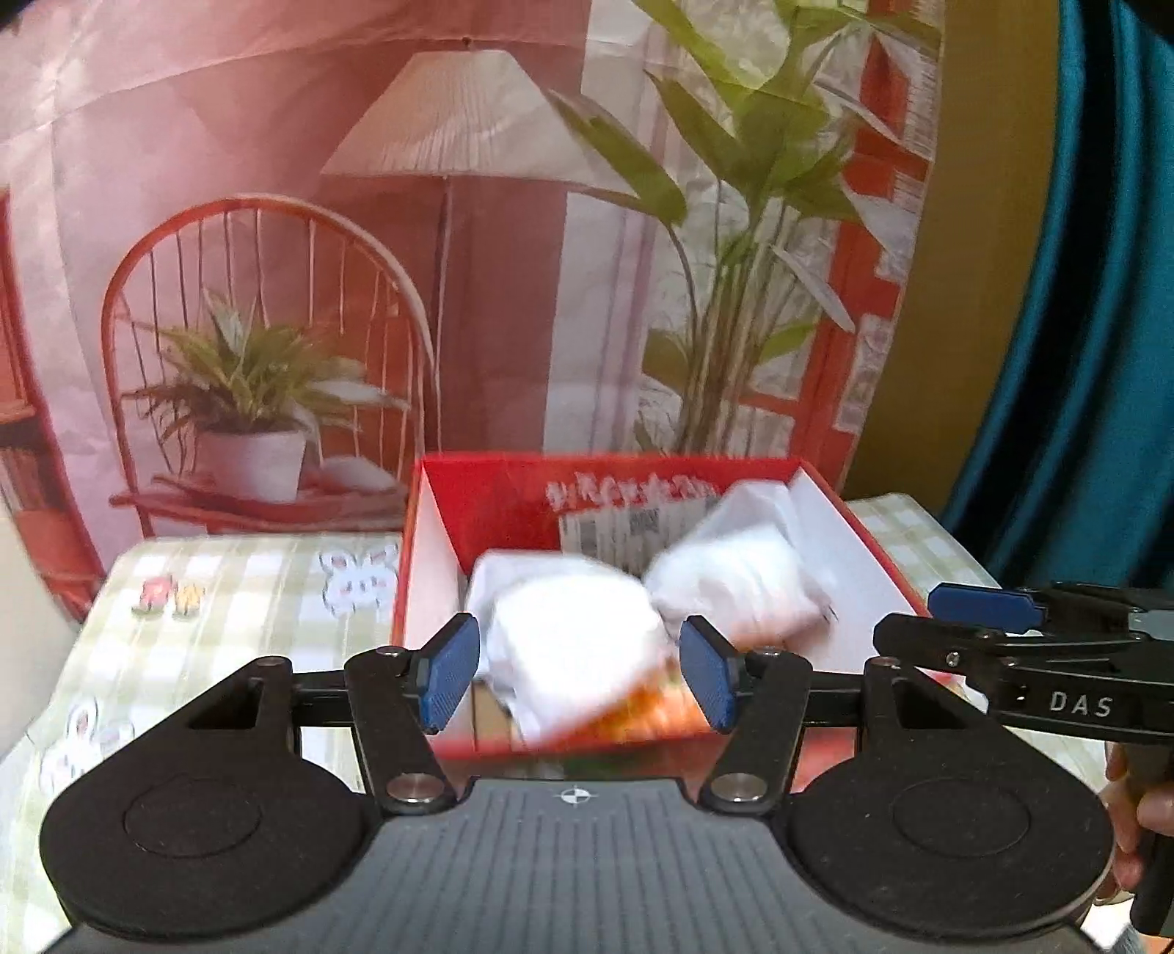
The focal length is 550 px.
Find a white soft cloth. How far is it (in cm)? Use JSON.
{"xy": [572, 643], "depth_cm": 30.6}
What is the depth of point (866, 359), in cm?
56.0
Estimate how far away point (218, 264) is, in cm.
41.3
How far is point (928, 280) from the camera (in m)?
0.53
